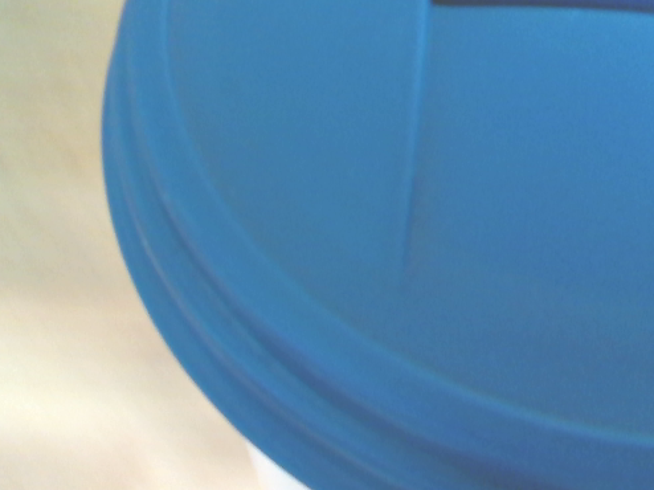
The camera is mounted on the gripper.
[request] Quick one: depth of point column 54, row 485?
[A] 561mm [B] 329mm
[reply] B
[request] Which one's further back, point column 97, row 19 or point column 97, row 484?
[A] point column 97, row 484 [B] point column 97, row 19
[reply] B
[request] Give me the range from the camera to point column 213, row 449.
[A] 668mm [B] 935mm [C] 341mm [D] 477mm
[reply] C
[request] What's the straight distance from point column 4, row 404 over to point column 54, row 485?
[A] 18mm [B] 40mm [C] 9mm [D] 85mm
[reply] B
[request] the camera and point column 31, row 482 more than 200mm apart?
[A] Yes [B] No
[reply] A
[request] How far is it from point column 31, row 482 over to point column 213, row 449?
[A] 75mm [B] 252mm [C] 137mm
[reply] A
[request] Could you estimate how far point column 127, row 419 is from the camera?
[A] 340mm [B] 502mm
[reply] A
